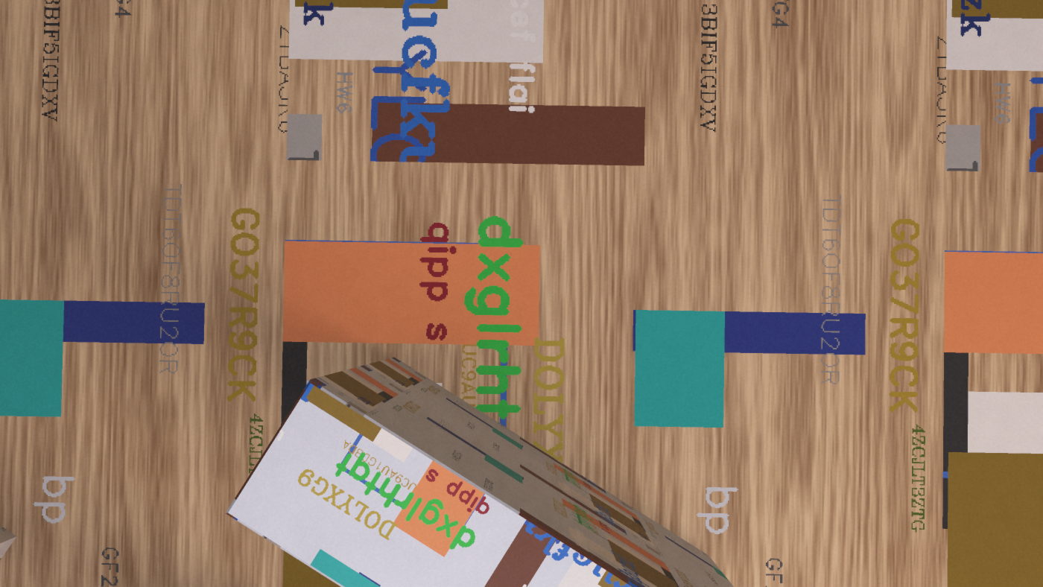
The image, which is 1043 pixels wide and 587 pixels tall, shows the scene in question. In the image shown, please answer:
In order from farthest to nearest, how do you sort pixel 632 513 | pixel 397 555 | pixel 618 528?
1. pixel 632 513
2. pixel 618 528
3. pixel 397 555

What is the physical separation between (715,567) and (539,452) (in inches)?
4.15

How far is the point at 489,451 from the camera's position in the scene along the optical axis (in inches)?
20.28

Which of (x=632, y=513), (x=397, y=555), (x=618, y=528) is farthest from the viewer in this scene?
(x=632, y=513)

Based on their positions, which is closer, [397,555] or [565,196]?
[397,555]

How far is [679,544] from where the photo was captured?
0.629m

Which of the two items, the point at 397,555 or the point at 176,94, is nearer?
the point at 397,555

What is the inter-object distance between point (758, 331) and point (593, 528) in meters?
0.231

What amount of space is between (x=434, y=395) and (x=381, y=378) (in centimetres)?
6.9

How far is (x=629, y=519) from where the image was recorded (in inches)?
23.43

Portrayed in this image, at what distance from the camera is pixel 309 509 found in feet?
1.314

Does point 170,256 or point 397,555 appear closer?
point 397,555

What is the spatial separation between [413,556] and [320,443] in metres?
0.046

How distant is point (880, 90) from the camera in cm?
67.7

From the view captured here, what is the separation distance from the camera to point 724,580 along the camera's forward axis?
1.939 ft

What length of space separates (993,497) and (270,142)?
432 mm

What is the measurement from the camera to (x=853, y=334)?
2.211ft

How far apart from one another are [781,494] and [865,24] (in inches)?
10.10

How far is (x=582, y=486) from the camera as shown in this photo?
24.03 inches

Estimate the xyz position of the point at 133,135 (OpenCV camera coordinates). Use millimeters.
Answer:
(-209, -85, 676)

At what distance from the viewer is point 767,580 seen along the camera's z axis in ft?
2.201

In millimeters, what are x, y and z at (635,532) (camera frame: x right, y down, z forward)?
(51, 106, 558)

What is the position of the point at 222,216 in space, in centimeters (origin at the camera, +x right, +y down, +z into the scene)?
(-16.1, -4.1, 67.5)
